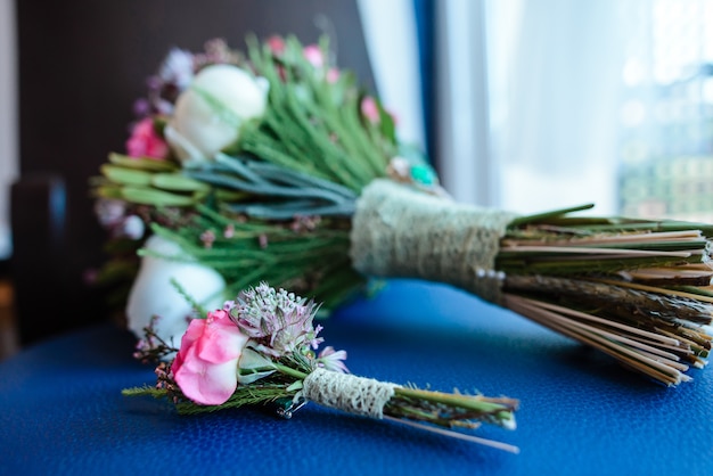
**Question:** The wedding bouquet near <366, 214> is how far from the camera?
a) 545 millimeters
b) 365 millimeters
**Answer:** b

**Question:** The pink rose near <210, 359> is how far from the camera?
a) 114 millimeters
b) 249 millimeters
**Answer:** b

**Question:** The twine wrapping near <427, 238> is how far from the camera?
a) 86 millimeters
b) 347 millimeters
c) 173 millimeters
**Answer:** b

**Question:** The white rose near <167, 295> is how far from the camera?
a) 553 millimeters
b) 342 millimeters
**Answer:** b

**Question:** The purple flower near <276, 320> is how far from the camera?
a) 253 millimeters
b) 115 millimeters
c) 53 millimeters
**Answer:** a

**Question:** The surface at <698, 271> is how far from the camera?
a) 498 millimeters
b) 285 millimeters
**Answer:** b

